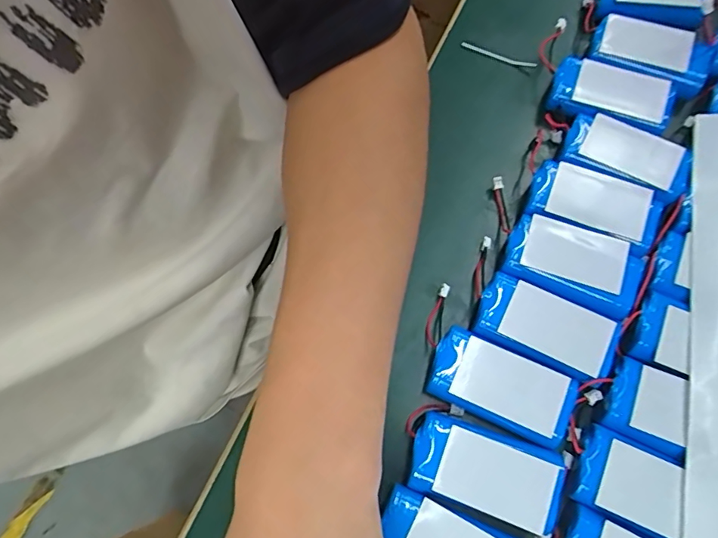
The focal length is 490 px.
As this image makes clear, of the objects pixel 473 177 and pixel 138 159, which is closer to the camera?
pixel 138 159

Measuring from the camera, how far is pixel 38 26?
0.573 feet

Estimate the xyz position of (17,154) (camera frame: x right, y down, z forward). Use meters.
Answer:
(-0.133, -0.045, 0.192)

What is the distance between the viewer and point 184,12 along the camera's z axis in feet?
0.78

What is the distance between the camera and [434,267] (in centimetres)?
28.1

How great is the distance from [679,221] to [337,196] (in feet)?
0.60

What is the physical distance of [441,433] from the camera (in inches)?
9.11

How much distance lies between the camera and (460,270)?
277 mm

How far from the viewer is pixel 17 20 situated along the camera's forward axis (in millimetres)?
170

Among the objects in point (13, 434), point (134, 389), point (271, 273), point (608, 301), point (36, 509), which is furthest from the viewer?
point (36, 509)

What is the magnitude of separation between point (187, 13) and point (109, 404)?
26.0 centimetres

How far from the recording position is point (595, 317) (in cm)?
24.5

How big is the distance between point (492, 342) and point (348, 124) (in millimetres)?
128

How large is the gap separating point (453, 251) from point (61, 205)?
204 millimetres

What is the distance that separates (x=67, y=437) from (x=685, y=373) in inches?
14.35

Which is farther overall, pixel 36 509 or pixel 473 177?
pixel 36 509

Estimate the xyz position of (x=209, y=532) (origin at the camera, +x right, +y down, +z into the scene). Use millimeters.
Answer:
(-72, 126, 237)

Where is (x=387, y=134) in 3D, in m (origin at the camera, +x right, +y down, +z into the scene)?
(0.013, -0.064, 0.233)

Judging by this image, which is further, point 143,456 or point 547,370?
point 143,456

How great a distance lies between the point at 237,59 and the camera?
258 mm

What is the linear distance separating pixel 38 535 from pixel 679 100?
1.12m

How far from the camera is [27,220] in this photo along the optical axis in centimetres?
22.0

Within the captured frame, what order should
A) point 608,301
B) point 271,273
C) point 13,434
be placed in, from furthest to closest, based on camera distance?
1. point 271,273
2. point 13,434
3. point 608,301
